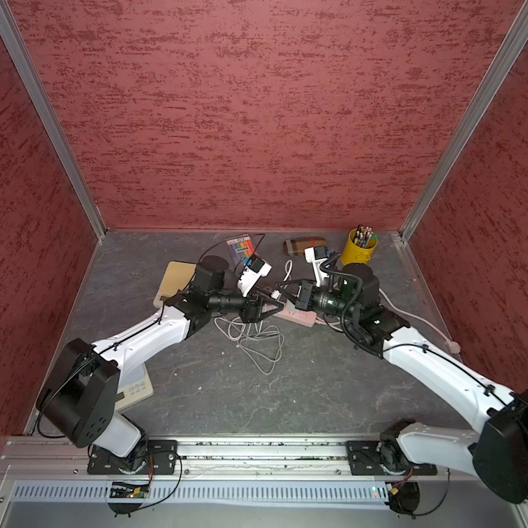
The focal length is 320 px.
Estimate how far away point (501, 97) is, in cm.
82.6
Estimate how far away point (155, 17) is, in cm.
73.5
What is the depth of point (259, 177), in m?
1.061
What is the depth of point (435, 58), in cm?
80.5
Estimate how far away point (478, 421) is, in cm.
44.0
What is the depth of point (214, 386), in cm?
86.7
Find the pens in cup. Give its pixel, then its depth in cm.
(364, 236), 99.5 cm
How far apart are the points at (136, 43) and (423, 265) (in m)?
1.149
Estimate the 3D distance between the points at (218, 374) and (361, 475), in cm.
41.4
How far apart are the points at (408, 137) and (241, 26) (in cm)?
57.8
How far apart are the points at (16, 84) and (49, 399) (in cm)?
78.4
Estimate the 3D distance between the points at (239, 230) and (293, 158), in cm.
35.7
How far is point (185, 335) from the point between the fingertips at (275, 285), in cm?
25.2
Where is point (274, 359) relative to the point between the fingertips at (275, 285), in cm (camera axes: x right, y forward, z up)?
1.3, 14.2, -22.0
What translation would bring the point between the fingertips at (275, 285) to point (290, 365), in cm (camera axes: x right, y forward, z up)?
5.8, 14.4, -23.8
